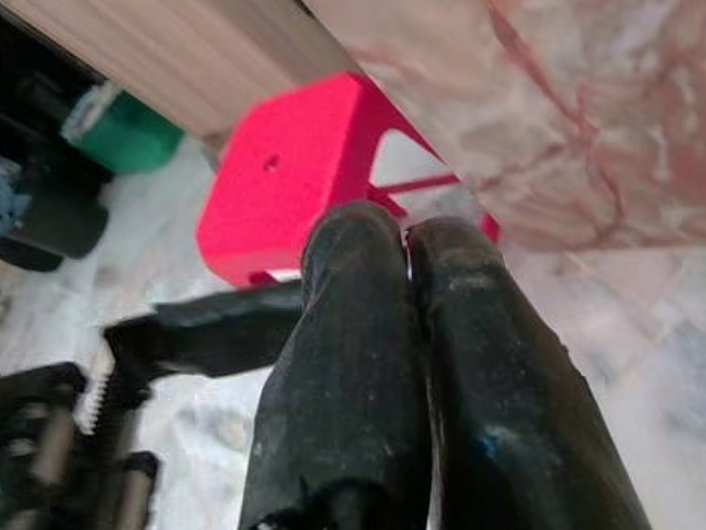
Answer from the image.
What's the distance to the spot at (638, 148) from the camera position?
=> 50.1 centimetres or so.
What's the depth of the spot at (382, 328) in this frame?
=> Somewhere near 6.4 centimetres.
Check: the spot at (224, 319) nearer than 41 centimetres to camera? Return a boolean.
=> True
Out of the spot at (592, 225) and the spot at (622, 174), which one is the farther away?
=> The spot at (592, 225) is further away.
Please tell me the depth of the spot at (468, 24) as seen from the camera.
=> It's 43.6 centimetres away.
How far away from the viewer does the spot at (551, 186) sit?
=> Estimated at 59.6 centimetres.
